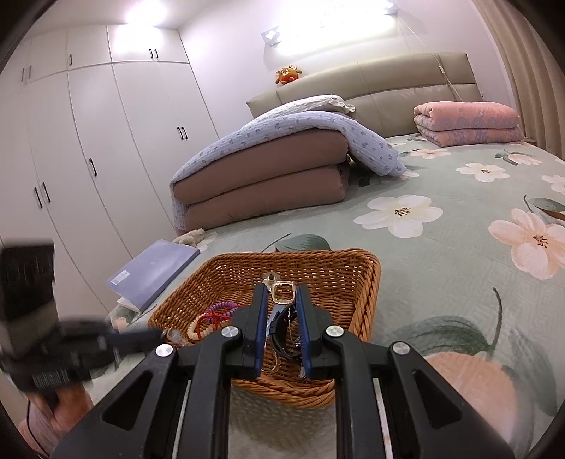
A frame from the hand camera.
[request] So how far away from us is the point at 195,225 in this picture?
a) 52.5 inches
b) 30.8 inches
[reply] b)
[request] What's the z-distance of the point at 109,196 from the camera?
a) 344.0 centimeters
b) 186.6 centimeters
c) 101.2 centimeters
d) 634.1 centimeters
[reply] c)
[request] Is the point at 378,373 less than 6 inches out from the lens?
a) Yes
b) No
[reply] a)
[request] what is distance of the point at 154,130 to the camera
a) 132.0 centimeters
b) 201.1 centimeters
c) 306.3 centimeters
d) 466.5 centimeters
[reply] a)
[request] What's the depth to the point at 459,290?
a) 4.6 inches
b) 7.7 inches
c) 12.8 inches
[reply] b)
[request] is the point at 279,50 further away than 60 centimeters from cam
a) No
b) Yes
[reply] b)
